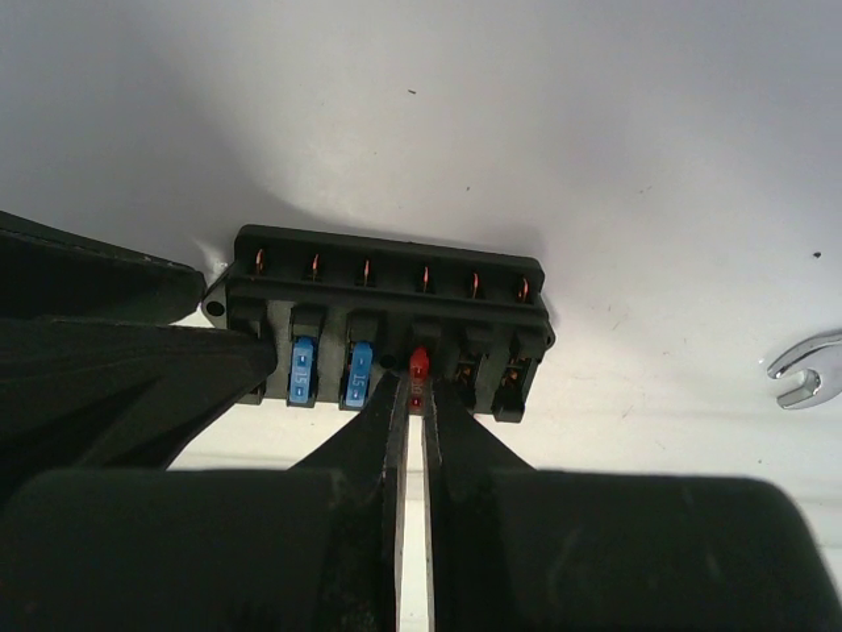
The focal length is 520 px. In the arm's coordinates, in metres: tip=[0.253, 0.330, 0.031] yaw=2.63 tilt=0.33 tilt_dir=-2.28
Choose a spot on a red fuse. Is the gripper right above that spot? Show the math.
Red fuse: pixel (419, 361)
Where the gripper would land: (404, 363)
Error right in the image ≈ 0.005 m
Error up in the image ≈ 0.006 m
Image right, in the arm's axes = (cos(yaw), sin(yaw)) = (cos(2.63), sin(2.63)) = (-0.872, 0.490)
Image up, in the arm's axes = (-sin(yaw), cos(yaw)) = (-0.490, -0.872)
Move = error right · image right + error up · image up = 0.005 · (-0.872, 0.490) + 0.006 · (-0.490, -0.872) = (-0.007, -0.003) m
Target = tip + move = (0.253, 0.330) + (-0.007, -0.003) = (0.246, 0.327) m
Distance to move = √((-0.007)² + (-0.003)²) = 0.008 m
Lined up (within 0.02 m)? 0.008 < 0.02, so yes
